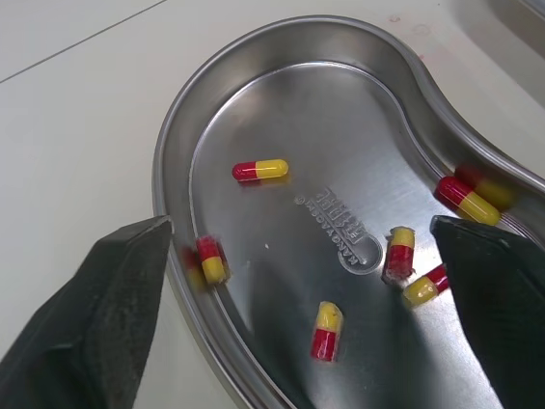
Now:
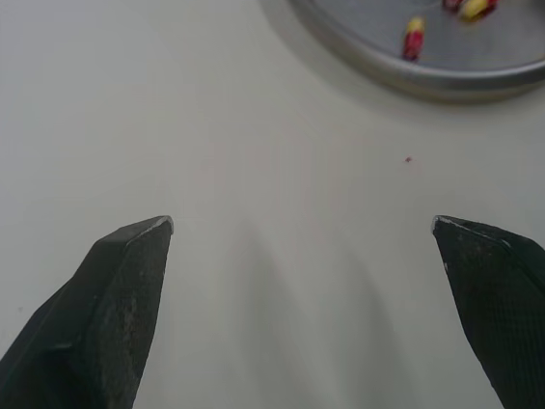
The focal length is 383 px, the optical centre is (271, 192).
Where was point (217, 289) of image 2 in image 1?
out of view
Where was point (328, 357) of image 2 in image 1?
out of view
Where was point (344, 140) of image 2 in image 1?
out of view
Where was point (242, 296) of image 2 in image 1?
out of view
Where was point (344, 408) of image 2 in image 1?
out of view
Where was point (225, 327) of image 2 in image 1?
out of view
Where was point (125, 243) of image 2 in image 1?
on the gripper
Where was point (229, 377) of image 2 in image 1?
out of view
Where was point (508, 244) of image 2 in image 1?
on the gripper
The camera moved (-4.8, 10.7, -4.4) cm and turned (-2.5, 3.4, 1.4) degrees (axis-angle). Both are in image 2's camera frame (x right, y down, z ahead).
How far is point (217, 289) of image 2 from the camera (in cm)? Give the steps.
Same point in image 1: out of view, so can't triangulate
Estimated depth ≈ 14.9 cm
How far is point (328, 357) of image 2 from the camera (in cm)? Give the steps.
Same point in image 1: out of view, so can't triangulate
Estimated depth ≈ 13.4 cm
